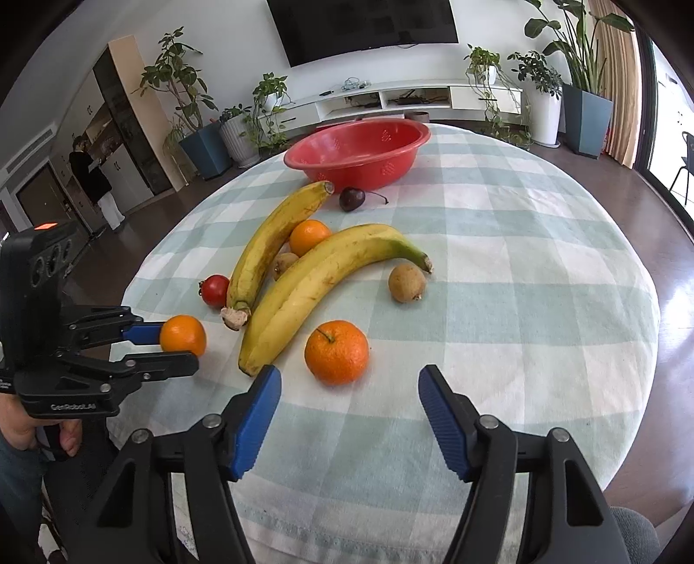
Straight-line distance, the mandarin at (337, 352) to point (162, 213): 2844 mm.
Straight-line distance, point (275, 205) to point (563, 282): 337 mm.
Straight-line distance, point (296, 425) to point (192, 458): 102 mm.
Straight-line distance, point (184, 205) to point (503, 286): 2590 mm.
